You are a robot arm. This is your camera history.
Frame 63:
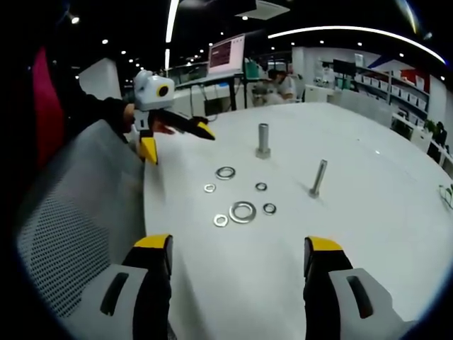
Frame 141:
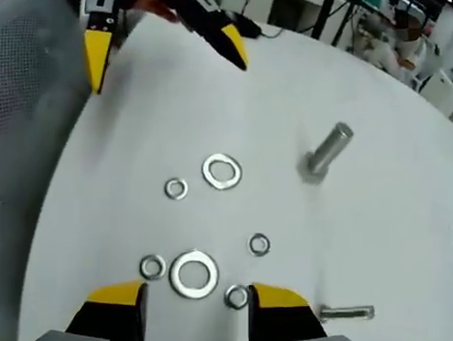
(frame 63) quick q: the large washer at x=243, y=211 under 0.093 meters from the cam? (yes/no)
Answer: no
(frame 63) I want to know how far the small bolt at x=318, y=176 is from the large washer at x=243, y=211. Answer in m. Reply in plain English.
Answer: ~0.113 meters
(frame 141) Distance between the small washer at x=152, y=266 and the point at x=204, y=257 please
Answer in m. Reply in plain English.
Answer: 0.038 meters or so.
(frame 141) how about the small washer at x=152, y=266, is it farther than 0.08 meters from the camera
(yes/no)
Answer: yes
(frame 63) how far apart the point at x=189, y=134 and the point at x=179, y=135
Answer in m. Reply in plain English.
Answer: It comes to 0.035 meters.
